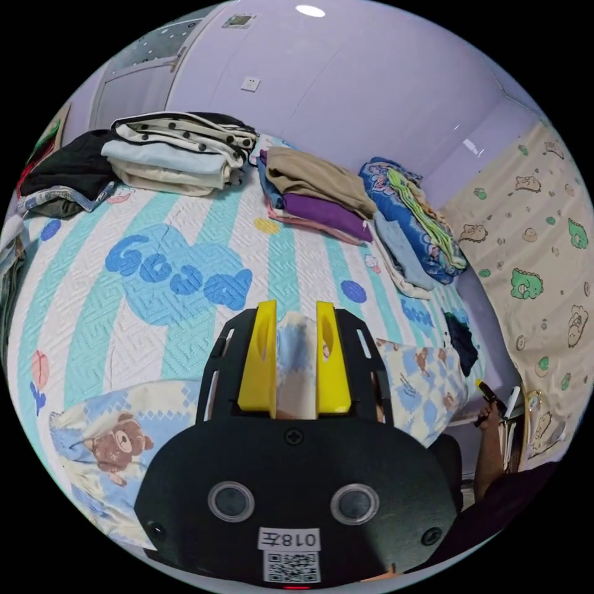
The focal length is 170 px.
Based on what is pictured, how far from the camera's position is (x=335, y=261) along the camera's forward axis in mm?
592

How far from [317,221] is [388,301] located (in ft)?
1.343

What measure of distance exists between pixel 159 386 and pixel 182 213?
43.9 cm

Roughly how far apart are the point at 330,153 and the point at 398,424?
2098mm

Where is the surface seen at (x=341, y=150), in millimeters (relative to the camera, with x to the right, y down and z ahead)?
(438, -1555, 1336)

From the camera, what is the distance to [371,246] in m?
0.782

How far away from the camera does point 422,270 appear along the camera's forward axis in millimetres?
889

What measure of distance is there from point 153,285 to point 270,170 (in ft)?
1.494

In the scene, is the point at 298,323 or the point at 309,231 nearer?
the point at 298,323

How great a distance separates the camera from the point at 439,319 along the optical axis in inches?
34.18

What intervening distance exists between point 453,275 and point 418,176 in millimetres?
1252

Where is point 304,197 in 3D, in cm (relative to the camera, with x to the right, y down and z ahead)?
(1.9, -34.9, 51.4)

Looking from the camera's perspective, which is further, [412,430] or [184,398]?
[412,430]

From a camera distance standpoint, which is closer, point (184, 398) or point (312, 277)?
point (184, 398)

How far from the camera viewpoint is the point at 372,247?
78.1 centimetres

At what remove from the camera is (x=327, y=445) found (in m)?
0.045

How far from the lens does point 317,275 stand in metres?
0.512

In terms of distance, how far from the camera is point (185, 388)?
0.190 m

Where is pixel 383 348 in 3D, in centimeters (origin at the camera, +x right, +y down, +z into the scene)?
(26.0, 13.8, 48.6)

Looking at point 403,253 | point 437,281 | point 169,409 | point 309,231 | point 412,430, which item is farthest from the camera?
point 437,281

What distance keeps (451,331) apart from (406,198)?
111.0 cm

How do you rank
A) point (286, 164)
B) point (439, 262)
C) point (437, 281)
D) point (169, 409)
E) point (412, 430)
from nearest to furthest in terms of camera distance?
point (169, 409), point (412, 430), point (286, 164), point (439, 262), point (437, 281)

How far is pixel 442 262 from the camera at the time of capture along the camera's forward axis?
101.2 centimetres
